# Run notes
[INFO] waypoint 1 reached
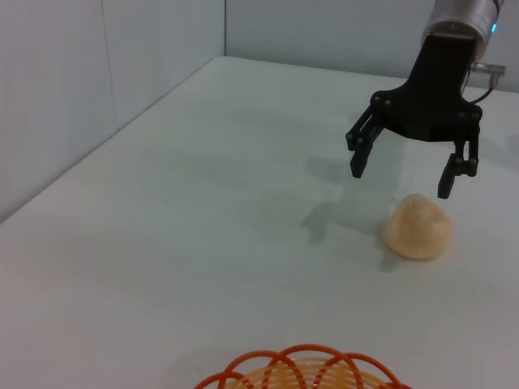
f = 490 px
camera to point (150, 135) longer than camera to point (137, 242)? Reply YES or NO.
YES
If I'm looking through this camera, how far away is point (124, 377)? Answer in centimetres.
33.0 centimeters
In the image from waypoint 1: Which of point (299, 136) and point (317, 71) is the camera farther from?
Point (317, 71)
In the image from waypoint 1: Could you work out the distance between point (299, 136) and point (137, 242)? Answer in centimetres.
29.5 centimeters
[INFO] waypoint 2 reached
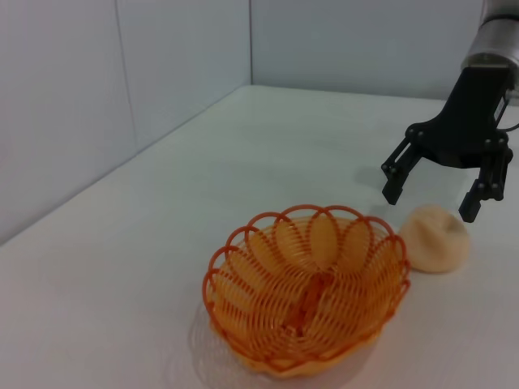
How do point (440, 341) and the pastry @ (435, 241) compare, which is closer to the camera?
Point (440, 341)
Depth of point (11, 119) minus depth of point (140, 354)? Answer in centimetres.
10.8 centimeters
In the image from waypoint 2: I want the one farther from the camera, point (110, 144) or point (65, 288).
Point (110, 144)
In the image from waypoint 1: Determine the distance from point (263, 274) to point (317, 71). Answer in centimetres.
56.7 centimeters
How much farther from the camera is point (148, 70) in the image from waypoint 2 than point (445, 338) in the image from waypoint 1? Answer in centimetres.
25.2 centimeters
